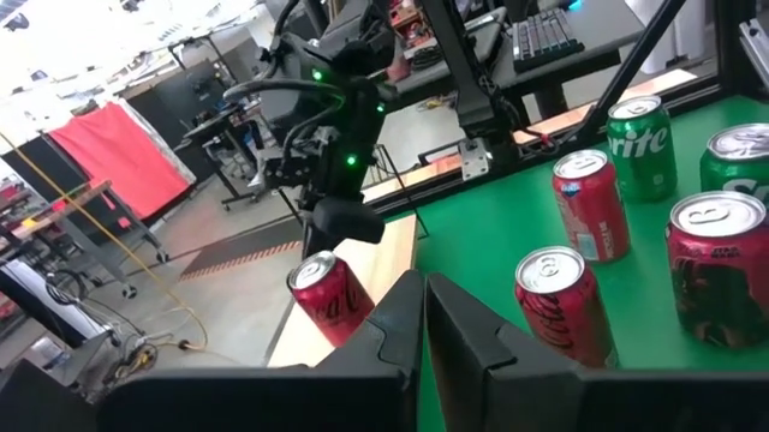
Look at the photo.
For alignment with the red cola can at pixel 556,283, would you move the gripper left or right?
A. right
B. left
A
left/right + up/down from the tool axis to the red canned beverage at pixel 332,298
A. 6.8 centimeters left and 15.6 centimeters down
B. 6.8 centimeters left and 15.6 centimeters up
C. 6.8 centimeters right and 15.6 centimeters up
D. 6.8 centimeters right and 15.6 centimeters down
A
Please say whether the red Coca-Cola can at pixel 591,209 lies to the right of the robot's hand.
A. No
B. Yes
B
What is the depth gap between the gripper fingertips and the red canned beverage at pixel 332,298, along the approach direction only?
A. 10.8 centimeters
B. 16.5 centimeters
C. 7.1 centimeters
D. 25.0 centimeters
D
The red cola can at pixel 556,283: still ahead of the fingertips after they advance 40 centimeters in the direction they face?
A. No
B. Yes
A
If the hand keeps moving straight where it points, how far until the fingertips are level with the red Coca-Cola can at pixel 591,209?
A. 29.5 centimeters
B. 15.6 centimeters
A
